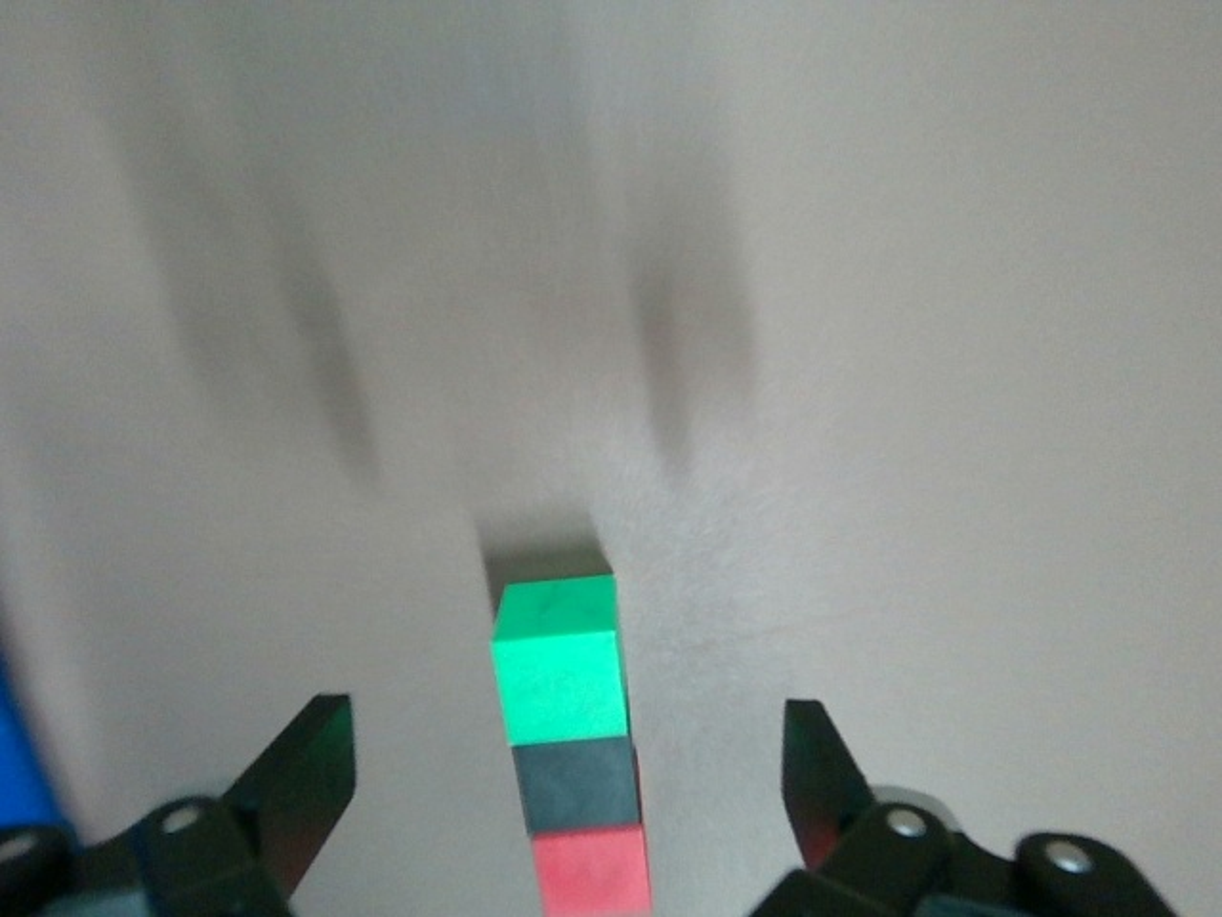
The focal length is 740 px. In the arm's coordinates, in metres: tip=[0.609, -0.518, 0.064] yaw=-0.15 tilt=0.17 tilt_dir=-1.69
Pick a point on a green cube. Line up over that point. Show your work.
Green cube: pixel (554, 639)
Spot straight below the gripper: (576, 678)
Error right in the picture ≈ -0.005 m
Error up in the picture ≈ 0.011 m
Picture right, in the arm's axes = (cos(yaw), sin(yaw)) = (cos(-0.15), sin(-0.15)) = (0.989, -0.149)
Picture up, in the arm's axes = (-sin(yaw), cos(yaw)) = (0.149, 0.989)
Move = error right × picture right + error up × picture up = -0.005 × (0.989, -0.149) + 0.011 × (0.149, 0.989) = (-0.003, 0.012) m
Goal = tip + move = (0.609, -0.518) + (-0.003, 0.012) = (0.606, -0.506) m
Distance to move = √((-0.003)² + 0.012²) = 0.012 m
Lined up already (within 0.02 m)? 0.012 < 0.02, so yes
